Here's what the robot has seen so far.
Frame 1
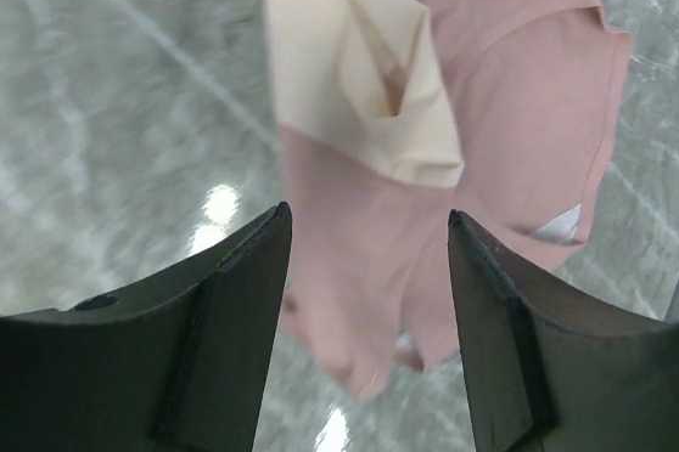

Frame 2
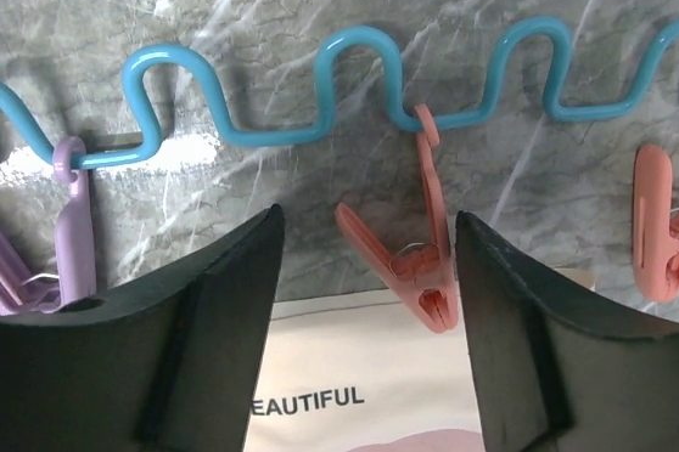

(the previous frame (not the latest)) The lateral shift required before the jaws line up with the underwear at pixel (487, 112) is 61 mm right.
